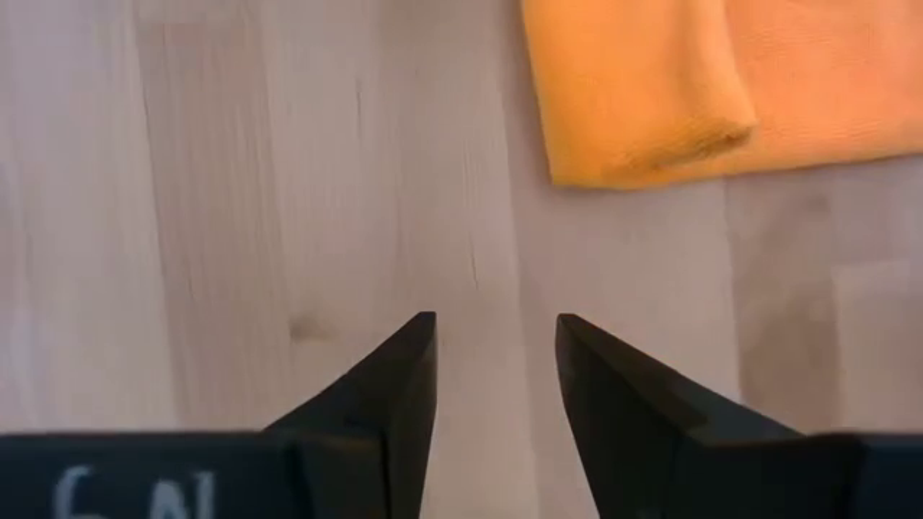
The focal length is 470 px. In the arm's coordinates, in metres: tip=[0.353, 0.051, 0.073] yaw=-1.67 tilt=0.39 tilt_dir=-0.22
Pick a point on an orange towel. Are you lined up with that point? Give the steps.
Orange towel: at (828, 52)
Going straight down, the gripper lands at: (474, 309)
Gap right in the picture ~ 0.149 m
Gap up in the picture ~ 0.108 m
Picture right, in the arm's axes = (cos(yaw), sin(yaw)) = (cos(-1.67), sin(-1.67)) = (-0.099, -0.995)
Picture up, in the arm's axes = (-sin(yaw), cos(yaw)) = (0.995, -0.099)
Move = gap right * picture right + gap up * picture up = 0.149 * (-0.099, -0.995) + 0.108 * (0.995, -0.099) = (0.093, -0.159) m
Target = tip + move = (0.353, 0.051) + (0.093, -0.159) = (0.446, -0.108) m
Length of the move = sqrt(0.093**2 + (-0.159)**2) = 0.184 m
Lined up (within 0.02 m)? 0.184 >= 0.02, so no
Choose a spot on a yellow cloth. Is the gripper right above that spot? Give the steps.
Yellow cloth: at (655, 71)
Going straight down, the gripper lands at: (474, 309)
Gap right in the picture ~ 0.059 m
Gap up in the picture ~ 0.085 m
Picture right, in the arm's axes = (cos(yaw), sin(yaw)) = (cos(-1.67), sin(-1.67)) = (-0.099, -0.995)
Picture up, in the arm's axes = (-sin(yaw), cos(yaw)) = (0.995, -0.099)
Move = gap right * picture right + gap up * picture up = 0.059 * (-0.099, -0.995) + 0.085 * (0.995, -0.099) = (0.079, -0.067) m
Target = tip + move = (0.353, 0.051) + (0.079, -0.067) = (0.432, -0.016) m
Length of the move = sqrt(0.079**2 + (-0.067)**2) = 0.104 m
Lined up (within 0.02 m)? 0.104 >= 0.02, so no
